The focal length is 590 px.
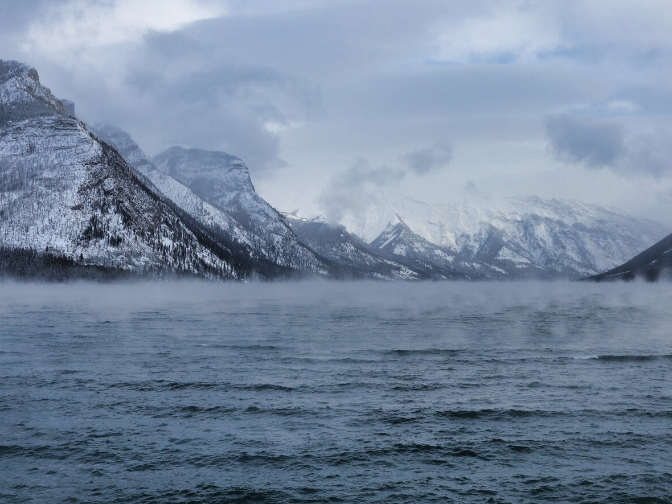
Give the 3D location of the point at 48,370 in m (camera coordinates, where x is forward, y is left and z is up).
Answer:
(63.76, 29.18, -11.88)

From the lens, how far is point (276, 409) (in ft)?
147

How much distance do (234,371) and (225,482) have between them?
31.9m

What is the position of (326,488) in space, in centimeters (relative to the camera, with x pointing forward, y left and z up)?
(2915, 35, -1115)

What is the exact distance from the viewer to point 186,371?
63176mm

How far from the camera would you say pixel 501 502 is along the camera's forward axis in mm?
26805

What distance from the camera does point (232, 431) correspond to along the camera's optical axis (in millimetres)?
39417

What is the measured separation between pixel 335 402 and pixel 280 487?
56.9 ft

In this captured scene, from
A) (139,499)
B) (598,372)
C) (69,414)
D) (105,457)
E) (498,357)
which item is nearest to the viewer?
(139,499)

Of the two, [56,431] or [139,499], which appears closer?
[139,499]

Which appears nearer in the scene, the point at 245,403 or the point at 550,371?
the point at 245,403

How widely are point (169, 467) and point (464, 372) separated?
1366 inches

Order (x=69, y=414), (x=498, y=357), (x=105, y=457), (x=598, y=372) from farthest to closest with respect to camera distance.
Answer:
(x=498, y=357), (x=598, y=372), (x=69, y=414), (x=105, y=457)

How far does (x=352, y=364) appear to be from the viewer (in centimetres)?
6563

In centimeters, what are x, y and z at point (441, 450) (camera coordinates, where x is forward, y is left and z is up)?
(3431, -611, -1123)

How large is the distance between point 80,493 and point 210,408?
54.0 ft

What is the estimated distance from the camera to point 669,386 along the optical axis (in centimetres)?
4989

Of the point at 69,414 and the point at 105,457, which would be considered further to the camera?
the point at 69,414

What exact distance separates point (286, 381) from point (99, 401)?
1566cm

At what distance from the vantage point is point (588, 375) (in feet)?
182

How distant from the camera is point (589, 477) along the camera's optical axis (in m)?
29.2

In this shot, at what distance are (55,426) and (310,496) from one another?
70.5 ft

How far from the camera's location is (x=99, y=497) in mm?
29053
